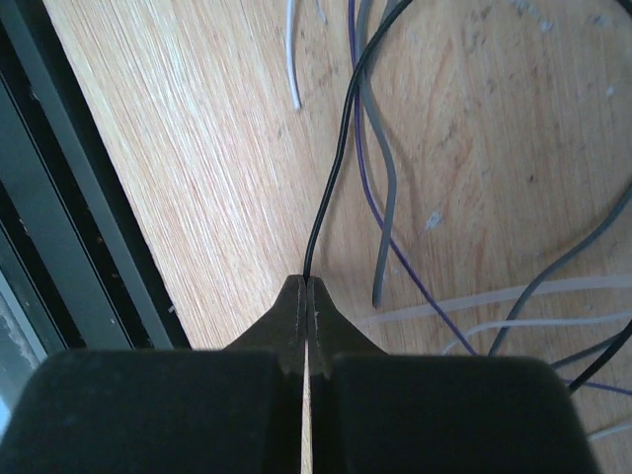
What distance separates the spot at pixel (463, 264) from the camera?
Estimated at 156 millimeters.

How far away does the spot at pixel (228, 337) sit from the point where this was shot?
Approximately 169 millimeters.

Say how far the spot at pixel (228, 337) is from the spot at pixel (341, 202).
Straight line: 77 millimeters.

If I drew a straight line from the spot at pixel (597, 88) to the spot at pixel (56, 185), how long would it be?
206 millimeters or so.

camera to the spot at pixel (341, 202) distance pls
About 151 millimeters from the camera.

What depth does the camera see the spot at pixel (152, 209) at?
I'd estimate 155 millimeters.

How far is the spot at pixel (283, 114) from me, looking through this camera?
143 millimeters.

